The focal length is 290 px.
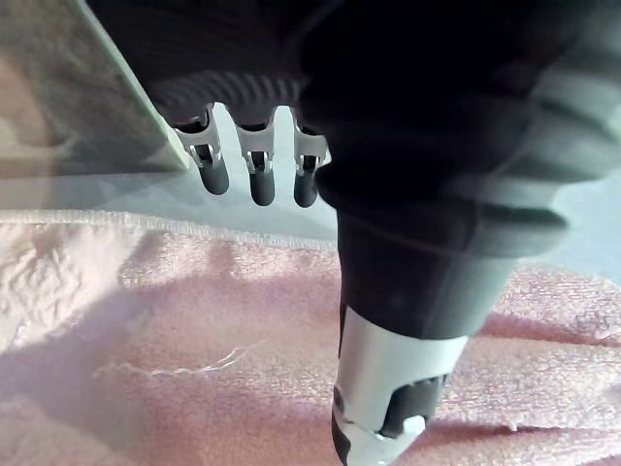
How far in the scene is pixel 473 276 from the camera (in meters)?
0.06

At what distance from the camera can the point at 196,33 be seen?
6.3 centimetres

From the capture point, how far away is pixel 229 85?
82 millimetres

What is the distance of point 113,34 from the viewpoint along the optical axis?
2.69 inches

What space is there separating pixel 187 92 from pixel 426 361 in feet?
0.33

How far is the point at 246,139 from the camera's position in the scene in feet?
0.47

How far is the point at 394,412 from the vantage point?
0.08 m

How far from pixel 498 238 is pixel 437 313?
22 mm

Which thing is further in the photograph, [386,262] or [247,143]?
[247,143]

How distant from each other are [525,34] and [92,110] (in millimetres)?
184

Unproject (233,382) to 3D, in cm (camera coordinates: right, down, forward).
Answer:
(-4.6, 7.7, 15.8)

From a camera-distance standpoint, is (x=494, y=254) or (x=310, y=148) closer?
(x=494, y=254)

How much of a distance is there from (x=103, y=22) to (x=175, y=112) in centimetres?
3.5

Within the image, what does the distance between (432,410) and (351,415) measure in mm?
24

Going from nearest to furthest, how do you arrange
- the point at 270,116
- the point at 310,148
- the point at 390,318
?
the point at 390,318, the point at 270,116, the point at 310,148

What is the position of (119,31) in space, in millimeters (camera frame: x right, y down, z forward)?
(-46, -48, 67)

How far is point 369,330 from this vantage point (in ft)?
0.25

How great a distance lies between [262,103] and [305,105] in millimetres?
35

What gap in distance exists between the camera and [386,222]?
0.06 meters

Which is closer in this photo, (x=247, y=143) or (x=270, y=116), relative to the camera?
(x=270, y=116)

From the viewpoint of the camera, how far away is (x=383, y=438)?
0.09 meters

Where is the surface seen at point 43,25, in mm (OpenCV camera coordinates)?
(-99, -77, 101)

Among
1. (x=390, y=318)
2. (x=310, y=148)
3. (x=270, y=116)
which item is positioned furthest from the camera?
(x=310, y=148)
